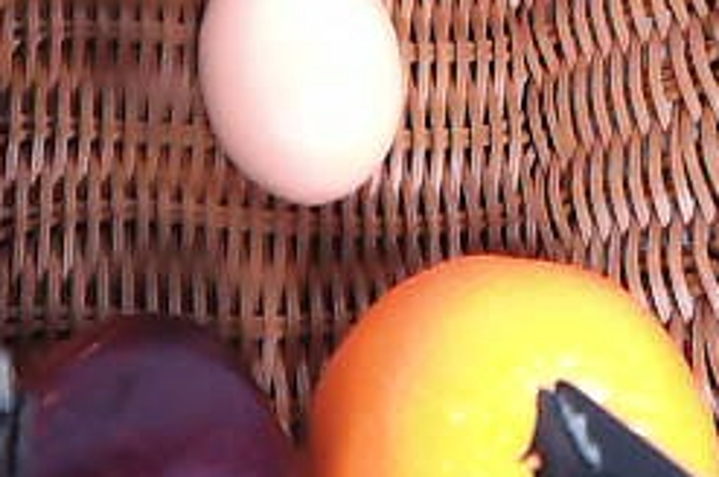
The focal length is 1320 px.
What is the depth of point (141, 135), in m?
0.30
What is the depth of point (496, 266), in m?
0.26
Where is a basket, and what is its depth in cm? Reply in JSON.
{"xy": [18, 181], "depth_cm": 28.7}
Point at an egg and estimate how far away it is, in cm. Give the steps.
Position in the image: (298, 39)
Edge pixels: (204, 103), (397, 39)
Size in pixels = √((397 − 204)² + (103 − 39)²) = 203 px
Physical size ≈ 4.4 cm
Depth = focal length × physical size ÷ size in pixels = 1320 × 4.4 ÷ 203 = 28.6 cm
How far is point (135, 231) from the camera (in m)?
0.29
